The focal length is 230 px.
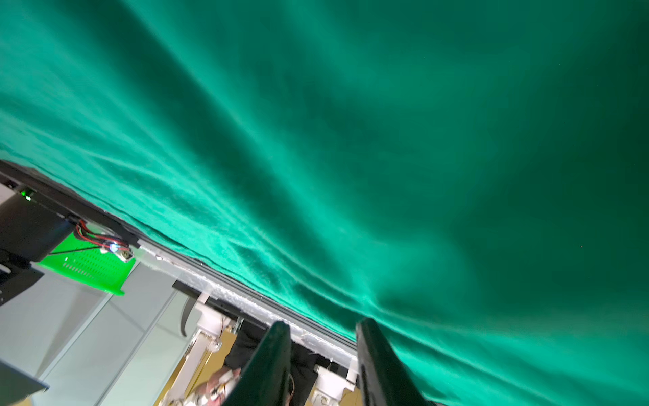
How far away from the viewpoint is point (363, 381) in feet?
0.270

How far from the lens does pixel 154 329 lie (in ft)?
6.340

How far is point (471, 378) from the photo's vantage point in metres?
0.114

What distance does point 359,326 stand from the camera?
9.1cm

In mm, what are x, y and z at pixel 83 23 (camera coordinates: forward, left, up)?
(41, 43, 30)

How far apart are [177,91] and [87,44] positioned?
20mm

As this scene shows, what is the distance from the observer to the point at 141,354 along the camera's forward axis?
6.080 feet

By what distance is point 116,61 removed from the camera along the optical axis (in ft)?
0.141

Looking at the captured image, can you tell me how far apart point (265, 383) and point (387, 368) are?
1.41 inches

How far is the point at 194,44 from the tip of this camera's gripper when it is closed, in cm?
9.7

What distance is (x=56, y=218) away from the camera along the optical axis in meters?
0.272

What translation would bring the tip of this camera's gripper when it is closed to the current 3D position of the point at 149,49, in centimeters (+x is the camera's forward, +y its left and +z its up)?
(-5.6, 3.1, 7.5)

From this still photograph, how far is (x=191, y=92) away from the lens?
0.136 ft

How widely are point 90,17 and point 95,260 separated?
79.9cm

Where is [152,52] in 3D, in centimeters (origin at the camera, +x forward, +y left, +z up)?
(4.0, 3.0, 2.4)

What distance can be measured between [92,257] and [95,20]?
2.610 ft

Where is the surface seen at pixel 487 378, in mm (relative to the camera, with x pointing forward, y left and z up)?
(106, -77, -77)

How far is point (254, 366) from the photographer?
0.068 m

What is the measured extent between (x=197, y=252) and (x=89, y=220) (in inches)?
7.90

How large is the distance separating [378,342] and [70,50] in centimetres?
10.7
